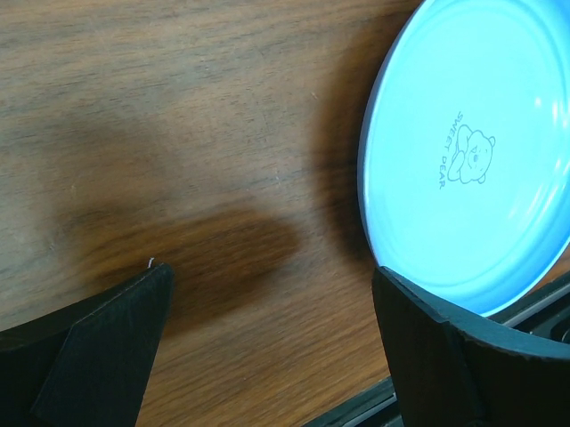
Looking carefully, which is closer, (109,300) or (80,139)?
(109,300)

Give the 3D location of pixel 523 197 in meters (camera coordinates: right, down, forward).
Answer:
(0.161, -0.013, 0.238)

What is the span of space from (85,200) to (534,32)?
0.26 m

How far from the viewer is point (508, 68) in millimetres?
204

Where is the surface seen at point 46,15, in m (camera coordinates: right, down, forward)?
(-0.082, -0.067, 0.115)

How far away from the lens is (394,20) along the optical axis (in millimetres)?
171

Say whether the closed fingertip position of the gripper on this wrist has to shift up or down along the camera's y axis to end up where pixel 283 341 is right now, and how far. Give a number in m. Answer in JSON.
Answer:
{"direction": "down", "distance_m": 0.044}

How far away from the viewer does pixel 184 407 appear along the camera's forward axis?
0.568 ft

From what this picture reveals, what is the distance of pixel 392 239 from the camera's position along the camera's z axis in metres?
0.20

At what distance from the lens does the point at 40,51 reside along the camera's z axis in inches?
4.58

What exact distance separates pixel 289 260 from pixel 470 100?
0.14 meters

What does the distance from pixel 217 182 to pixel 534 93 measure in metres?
0.21

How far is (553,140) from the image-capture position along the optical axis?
0.773 ft

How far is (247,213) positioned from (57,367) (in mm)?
99

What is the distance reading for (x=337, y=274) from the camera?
194mm

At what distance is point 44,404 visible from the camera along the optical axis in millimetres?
71

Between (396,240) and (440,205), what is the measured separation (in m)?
0.04

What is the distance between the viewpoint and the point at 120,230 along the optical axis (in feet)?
0.46

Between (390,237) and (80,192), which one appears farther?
(390,237)

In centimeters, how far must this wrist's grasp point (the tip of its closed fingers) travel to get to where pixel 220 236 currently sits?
3.1

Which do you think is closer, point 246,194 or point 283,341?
point 246,194

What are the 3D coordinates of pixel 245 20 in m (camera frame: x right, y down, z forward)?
(-0.019, -0.081, 0.142)

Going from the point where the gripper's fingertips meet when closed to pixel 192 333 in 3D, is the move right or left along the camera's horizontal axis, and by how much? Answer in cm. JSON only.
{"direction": "left", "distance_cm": 3.9}

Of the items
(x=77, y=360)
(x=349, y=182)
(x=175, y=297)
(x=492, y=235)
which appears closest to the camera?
(x=77, y=360)

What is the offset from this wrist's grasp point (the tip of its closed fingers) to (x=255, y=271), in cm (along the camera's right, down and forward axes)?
(-0.9, 0.3, 2.3)

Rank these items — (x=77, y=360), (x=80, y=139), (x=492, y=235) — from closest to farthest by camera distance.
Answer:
1. (x=77, y=360)
2. (x=80, y=139)
3. (x=492, y=235)

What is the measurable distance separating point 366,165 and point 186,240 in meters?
0.09
